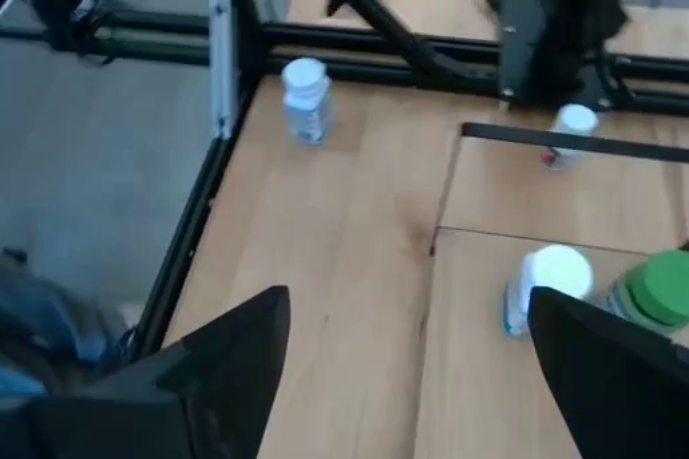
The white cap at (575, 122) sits 386 mm from the gripper's fingertips.
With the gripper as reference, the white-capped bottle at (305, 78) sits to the left.
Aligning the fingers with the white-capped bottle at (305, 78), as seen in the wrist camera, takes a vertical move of 55 mm up.
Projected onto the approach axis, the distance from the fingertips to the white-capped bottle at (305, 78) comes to 367 mm.
